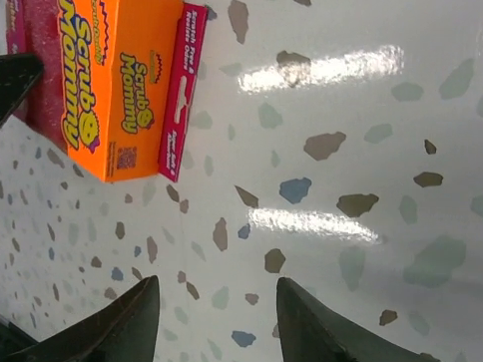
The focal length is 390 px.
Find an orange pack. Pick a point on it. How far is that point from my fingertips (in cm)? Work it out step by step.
Where the fingertips would meet: at (216, 286), depth ≈ 14.9 cm
Orange pack: at (116, 36), depth ≈ 19.0 cm
Ahead = object depth − fingertip depth = 19.0 − 14.9 = 4.1 cm
Right of the fingertips ≈ -5.0 cm
Down from the fingertips ≈ -11.7 cm
Total distance = √(ahead² + right² + down²) = √(4.1² + (-5.0)² + (-11.7)²) = 13.4 cm
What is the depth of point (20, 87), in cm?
25.2
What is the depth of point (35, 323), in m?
0.49
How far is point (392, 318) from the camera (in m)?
0.18
